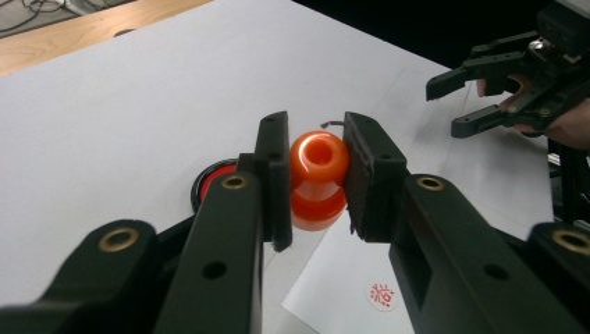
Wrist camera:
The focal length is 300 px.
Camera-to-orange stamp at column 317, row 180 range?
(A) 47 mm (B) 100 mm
B
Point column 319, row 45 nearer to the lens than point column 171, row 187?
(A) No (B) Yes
A
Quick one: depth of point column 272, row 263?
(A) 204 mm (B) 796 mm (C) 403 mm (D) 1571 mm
A
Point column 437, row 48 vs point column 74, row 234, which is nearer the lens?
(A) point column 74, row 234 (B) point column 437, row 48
A
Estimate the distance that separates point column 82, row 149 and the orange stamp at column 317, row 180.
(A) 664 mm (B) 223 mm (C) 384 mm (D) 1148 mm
B
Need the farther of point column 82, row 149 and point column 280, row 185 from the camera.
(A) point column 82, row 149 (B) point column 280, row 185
A
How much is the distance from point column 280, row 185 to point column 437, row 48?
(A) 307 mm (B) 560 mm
B
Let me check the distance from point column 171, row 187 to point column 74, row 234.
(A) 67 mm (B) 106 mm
A
